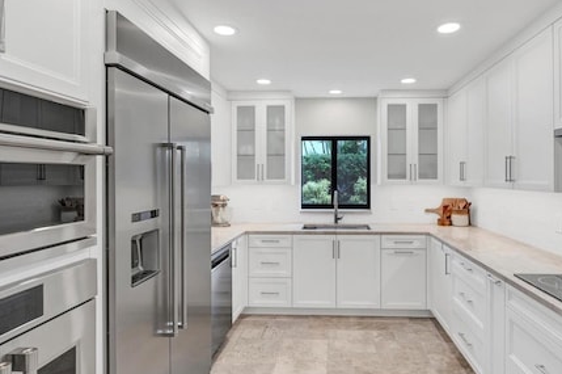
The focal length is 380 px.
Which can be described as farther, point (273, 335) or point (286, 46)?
point (273, 335)

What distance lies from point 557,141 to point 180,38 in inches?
92.2

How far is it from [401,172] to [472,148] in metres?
0.98

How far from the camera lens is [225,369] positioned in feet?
9.80

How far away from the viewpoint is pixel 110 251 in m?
1.63

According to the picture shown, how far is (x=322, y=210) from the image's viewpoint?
4.67m

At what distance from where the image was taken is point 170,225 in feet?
6.71

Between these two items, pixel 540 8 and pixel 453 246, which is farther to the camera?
pixel 453 246

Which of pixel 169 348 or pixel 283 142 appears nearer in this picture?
pixel 169 348

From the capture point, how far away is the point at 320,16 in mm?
2329

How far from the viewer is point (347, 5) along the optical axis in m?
2.17

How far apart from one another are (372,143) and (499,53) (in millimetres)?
2003

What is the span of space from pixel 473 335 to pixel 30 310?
8.56ft

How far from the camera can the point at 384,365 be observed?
115 inches

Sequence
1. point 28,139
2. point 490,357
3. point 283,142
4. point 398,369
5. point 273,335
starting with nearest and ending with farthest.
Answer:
point 28,139, point 490,357, point 398,369, point 273,335, point 283,142

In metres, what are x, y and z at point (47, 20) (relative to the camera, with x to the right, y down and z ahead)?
(-0.77, -0.56, 1.35)

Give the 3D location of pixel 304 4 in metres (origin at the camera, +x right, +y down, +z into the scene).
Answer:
(0.15, -1.06, 2.18)

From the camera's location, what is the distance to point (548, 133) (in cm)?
209

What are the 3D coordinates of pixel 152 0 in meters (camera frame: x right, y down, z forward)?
(-0.65, -0.97, 2.03)

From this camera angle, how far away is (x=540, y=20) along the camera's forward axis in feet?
7.13

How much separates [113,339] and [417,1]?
228 cm

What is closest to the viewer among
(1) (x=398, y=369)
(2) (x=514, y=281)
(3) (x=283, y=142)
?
(2) (x=514, y=281)

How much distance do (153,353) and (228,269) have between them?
1.49 metres
